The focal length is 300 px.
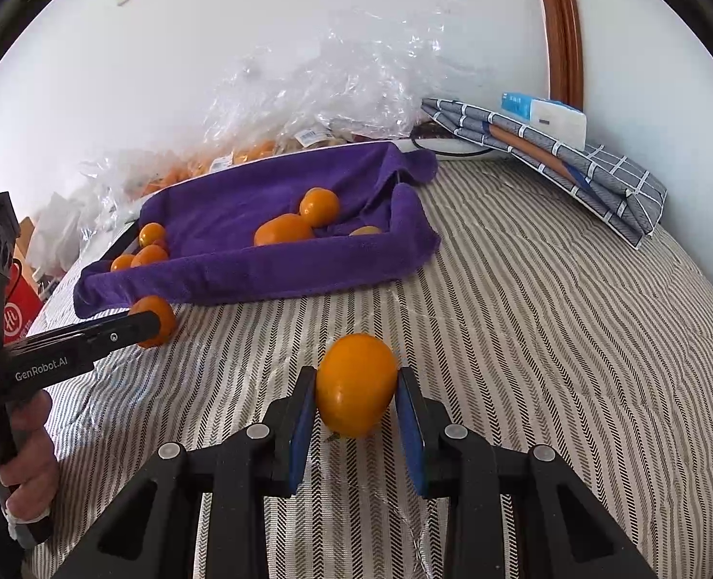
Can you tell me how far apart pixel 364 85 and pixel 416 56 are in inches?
4.69

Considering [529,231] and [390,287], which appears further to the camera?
[529,231]

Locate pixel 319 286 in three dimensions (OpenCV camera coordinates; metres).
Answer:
(-0.023, -0.002, 0.186)

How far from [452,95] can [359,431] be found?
380 millimetres

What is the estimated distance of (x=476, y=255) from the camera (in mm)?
201

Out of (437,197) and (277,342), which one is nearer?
(277,342)

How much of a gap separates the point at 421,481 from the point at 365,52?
1.466 ft

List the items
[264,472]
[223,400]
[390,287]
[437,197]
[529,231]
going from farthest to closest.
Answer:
[437,197] > [529,231] > [390,287] > [223,400] > [264,472]

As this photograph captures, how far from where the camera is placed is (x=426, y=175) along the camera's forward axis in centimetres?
29.3

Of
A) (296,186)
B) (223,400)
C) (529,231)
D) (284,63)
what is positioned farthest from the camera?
(284,63)

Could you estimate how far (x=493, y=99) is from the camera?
397 millimetres

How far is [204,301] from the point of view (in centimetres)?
20.2

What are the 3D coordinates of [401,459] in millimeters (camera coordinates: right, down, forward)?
(19, 72, 110)

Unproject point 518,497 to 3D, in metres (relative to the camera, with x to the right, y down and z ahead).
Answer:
(0.043, 0.055, 0.056)

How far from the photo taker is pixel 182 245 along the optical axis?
0.896 feet

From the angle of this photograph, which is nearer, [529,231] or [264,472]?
[264,472]

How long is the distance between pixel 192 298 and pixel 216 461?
0.167 meters

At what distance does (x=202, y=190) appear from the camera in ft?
1.145

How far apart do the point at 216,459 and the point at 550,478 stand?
87mm

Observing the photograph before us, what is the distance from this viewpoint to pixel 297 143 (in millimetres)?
385

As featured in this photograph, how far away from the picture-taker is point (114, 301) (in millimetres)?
222

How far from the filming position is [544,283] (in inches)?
6.70

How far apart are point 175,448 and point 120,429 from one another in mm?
129
